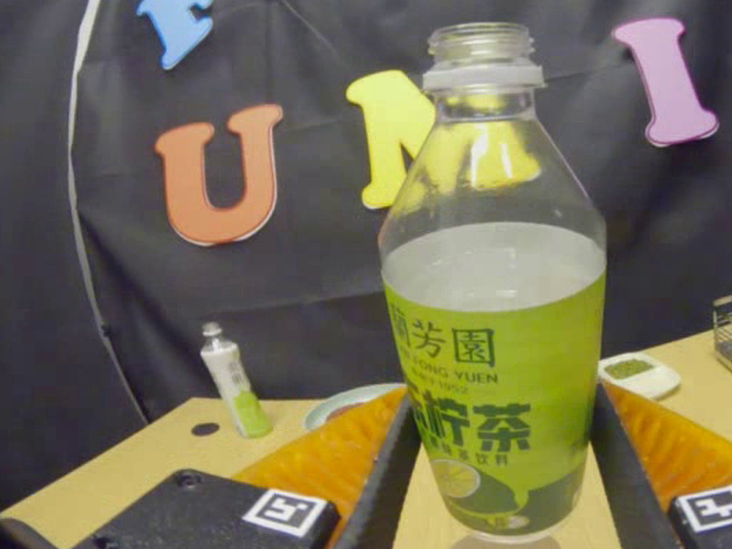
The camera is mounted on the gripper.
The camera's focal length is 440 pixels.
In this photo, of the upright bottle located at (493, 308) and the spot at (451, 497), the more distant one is the spot at (451, 497).
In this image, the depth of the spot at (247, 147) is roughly 875 mm.
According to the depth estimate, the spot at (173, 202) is 906 mm from the camera.
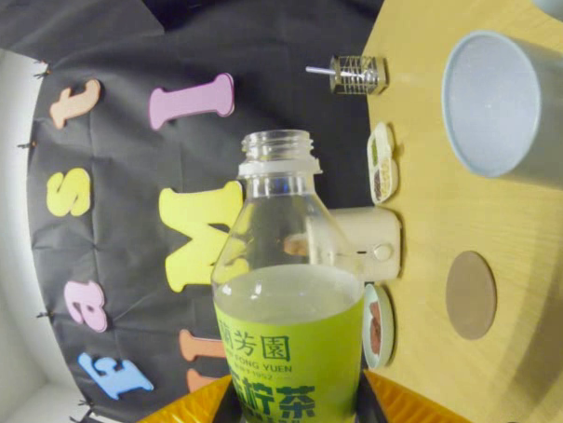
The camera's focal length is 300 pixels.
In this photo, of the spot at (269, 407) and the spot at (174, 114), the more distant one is the spot at (174, 114).
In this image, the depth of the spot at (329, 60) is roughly 751 mm.
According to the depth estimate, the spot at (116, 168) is 830 mm from the camera.
